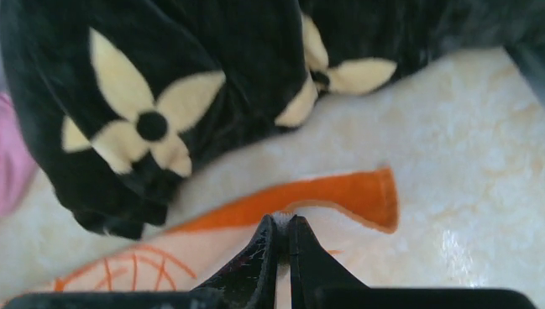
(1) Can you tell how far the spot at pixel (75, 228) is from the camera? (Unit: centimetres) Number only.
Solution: 50.4
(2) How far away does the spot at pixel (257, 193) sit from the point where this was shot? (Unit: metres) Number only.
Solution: 0.444
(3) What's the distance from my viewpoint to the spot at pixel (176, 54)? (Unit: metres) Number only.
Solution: 0.331
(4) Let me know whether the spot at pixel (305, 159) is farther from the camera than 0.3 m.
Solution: Yes
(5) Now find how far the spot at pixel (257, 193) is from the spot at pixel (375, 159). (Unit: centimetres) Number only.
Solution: 14.7
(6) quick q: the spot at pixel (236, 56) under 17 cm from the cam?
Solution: No
